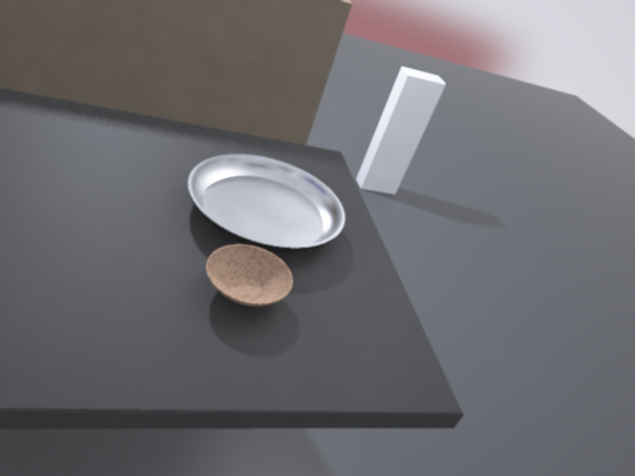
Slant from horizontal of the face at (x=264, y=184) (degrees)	0
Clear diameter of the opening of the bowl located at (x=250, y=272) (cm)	10.3
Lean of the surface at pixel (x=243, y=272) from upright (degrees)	59
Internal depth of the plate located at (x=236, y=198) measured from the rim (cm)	2.5
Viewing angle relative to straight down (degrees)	56
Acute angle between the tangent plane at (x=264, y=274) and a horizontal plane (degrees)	35
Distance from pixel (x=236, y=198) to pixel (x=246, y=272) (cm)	16.4
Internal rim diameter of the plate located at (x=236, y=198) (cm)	22.9
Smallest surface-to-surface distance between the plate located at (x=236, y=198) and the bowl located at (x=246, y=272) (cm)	0.9
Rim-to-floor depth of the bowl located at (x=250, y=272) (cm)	2.7
